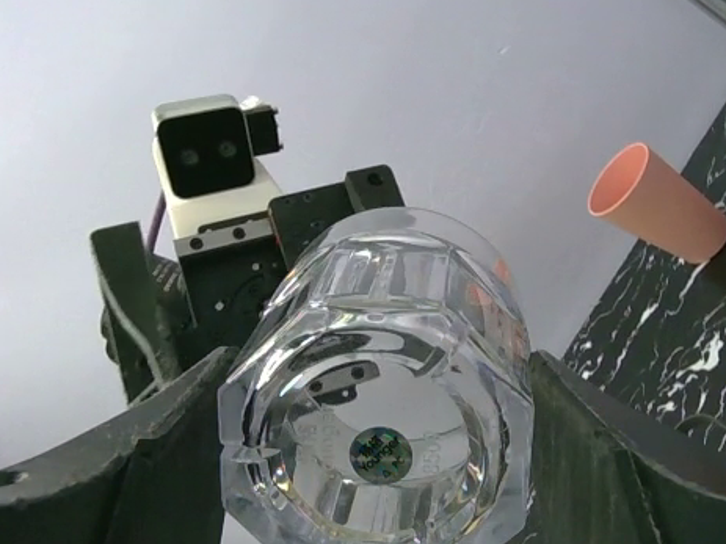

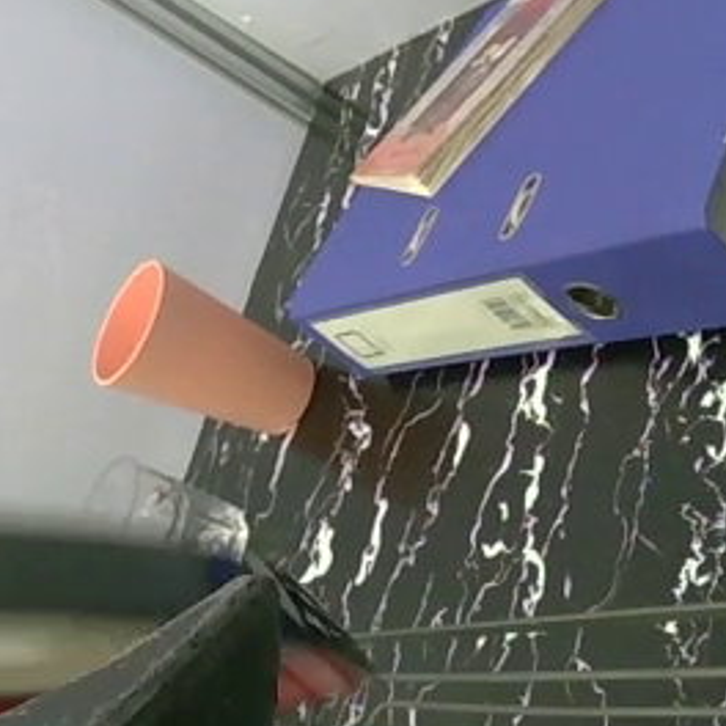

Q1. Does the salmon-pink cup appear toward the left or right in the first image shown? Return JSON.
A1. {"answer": "right"}

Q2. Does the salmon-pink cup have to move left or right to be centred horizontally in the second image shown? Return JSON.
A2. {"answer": "right"}

